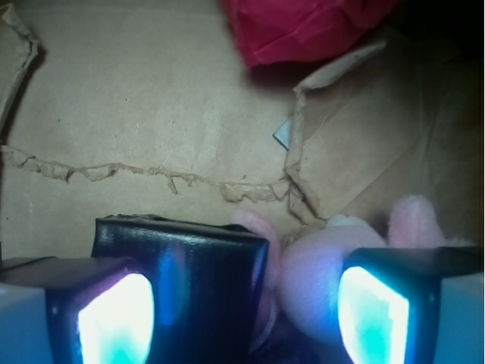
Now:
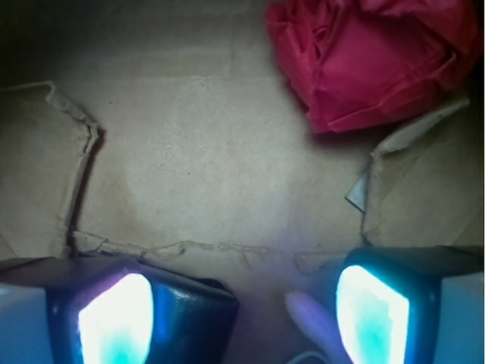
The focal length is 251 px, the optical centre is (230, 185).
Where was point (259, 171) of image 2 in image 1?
[194, 103]
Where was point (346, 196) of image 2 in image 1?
[274, 134]
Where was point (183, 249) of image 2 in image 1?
[113, 170]
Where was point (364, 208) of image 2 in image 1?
[288, 146]
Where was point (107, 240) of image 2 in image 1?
[34, 157]
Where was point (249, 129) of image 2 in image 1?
[189, 63]
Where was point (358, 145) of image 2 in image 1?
[290, 88]
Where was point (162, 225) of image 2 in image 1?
[94, 146]
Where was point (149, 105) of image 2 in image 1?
[94, 31]
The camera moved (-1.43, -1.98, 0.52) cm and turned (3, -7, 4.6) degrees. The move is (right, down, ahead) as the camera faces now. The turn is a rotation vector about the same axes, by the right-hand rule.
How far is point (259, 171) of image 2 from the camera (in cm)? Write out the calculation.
Same point in image 1: (194, 103)
Lens distortion: small
With the camera's turn undone = (194, 103) rotated by (-3, 7, -4.6) degrees = (219, 120)
Disparity in y = 120 - 171 = -51 px
Pixels from centre = 120 - 185 = -65 px
Depth = (focal length * move down - pixels from centre * move ahead) / disparity = (251 * (-1.98) - (-65) * 0.52) / (-51) = (-496.98 - (-33.8)) / (-51) = -463.18 / (-51) = 9.1 cm
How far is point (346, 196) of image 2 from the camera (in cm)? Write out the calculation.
Same point in image 1: (274, 134)
Lens distortion: small
With the camera's turn undone = (274, 134) rotated by (-3, 7, -4.6) degrees = (302, 142)
Disparity in y = 142 - 196 = -54 px
Pixels from centre = 142 - 185 = -43 px
Depth = (focal length * move down - pixels from centre * move ahead) / disparity = (251 * (-1.98) - (-43) * 0.52) / (-54) = (-496.98 - (-22.36)) / (-54) = -474.62 / (-54) = 8.8 cm
